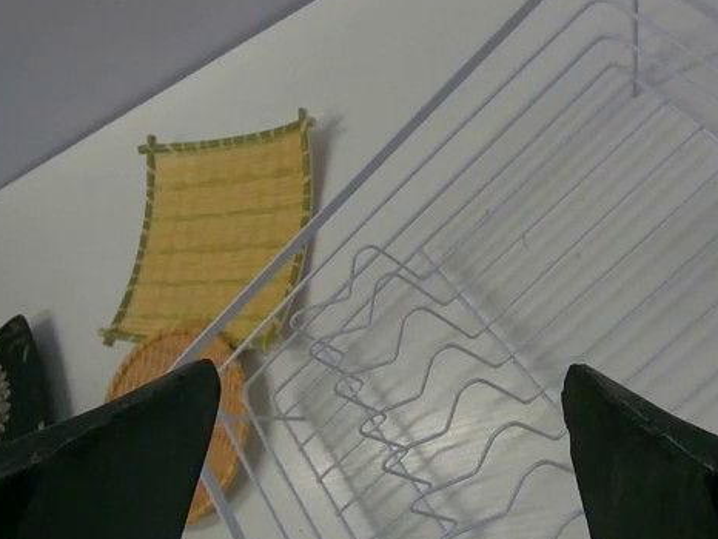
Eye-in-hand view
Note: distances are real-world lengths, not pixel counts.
- distance between the spot at (672, 76) and the spot at (586, 96): 6.0 cm
- distance between the spot at (657, 293) and the spot at (384, 458): 22.4 cm
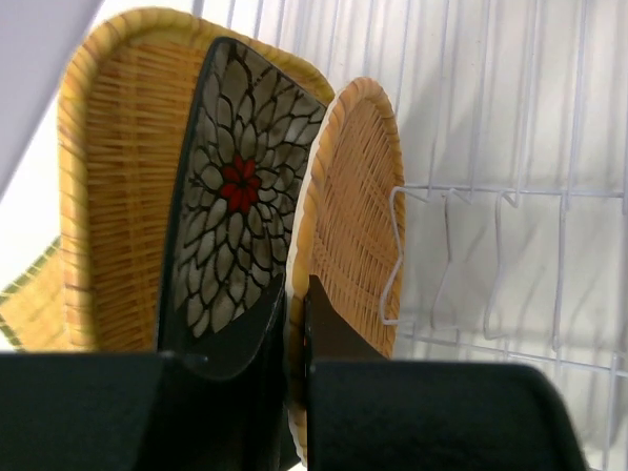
- distance between the spot at (72, 281) and the spot at (351, 193): 12.6 cm
- distance between the spot at (355, 346) and the spot at (336, 37): 33.9 cm
